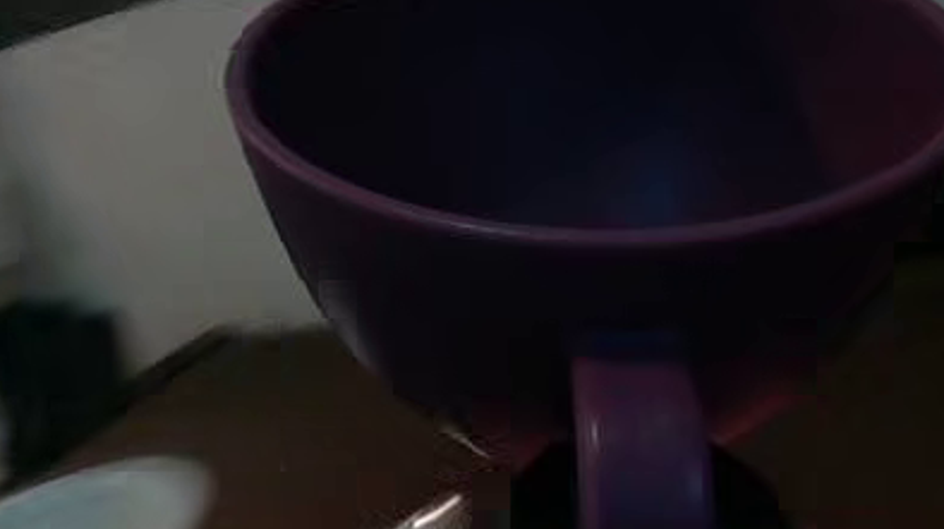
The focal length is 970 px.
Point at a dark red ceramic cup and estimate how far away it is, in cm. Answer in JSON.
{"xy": [592, 175], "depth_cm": 17.1}
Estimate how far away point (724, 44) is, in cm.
15.5
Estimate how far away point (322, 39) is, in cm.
13.9
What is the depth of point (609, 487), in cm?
8.1
